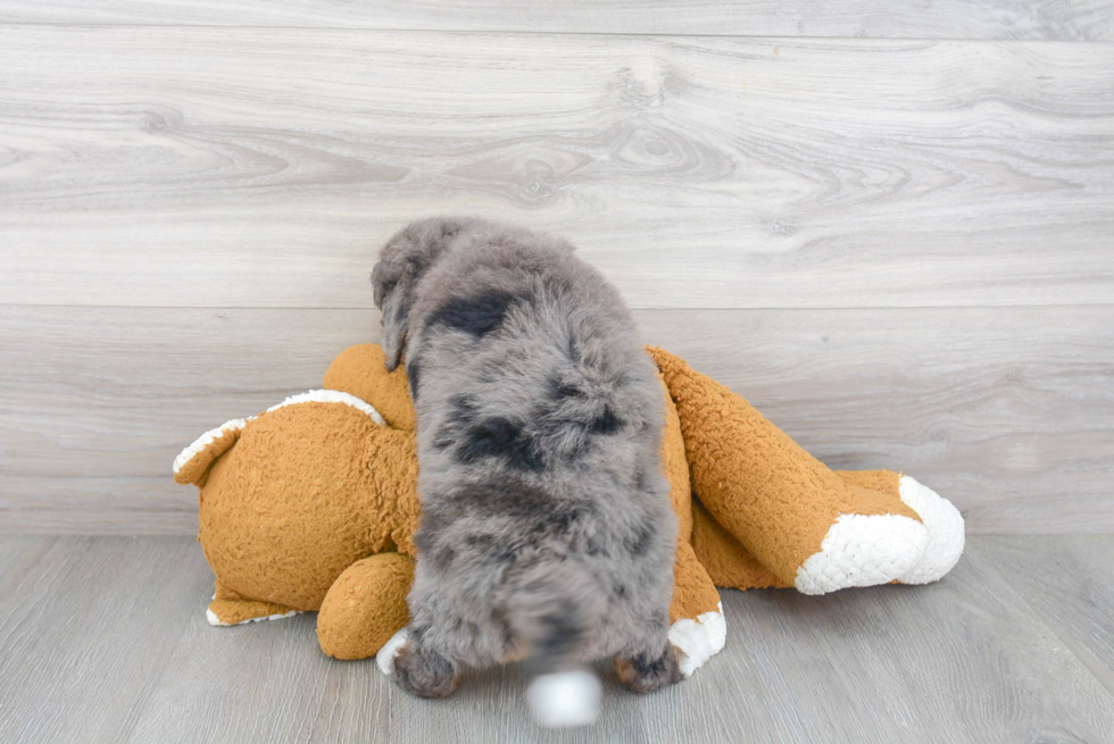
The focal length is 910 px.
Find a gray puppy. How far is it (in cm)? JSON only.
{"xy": [529, 464], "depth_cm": 54.5}
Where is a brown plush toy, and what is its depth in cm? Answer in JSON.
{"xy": [362, 509], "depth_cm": 65.8}
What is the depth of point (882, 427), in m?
0.843
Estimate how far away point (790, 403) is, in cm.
83.1
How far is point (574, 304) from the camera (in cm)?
59.5
